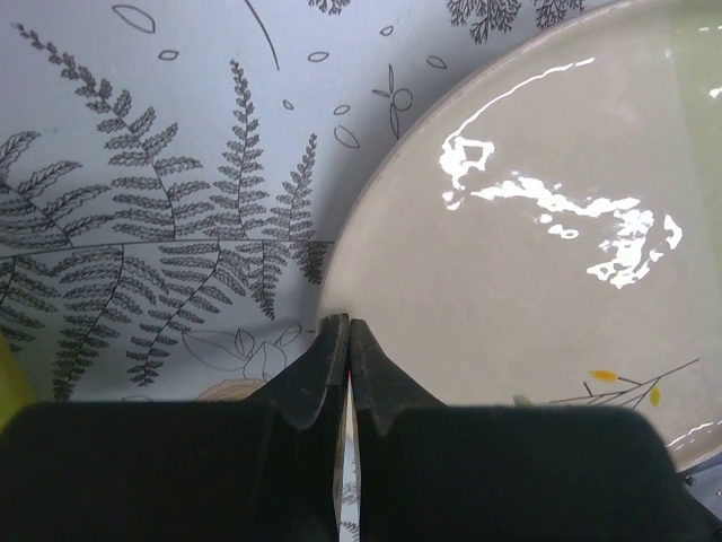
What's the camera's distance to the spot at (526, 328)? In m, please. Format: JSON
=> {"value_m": 0.168}
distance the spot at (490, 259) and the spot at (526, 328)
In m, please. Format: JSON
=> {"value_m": 0.037}
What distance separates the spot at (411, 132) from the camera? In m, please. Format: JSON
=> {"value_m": 0.126}
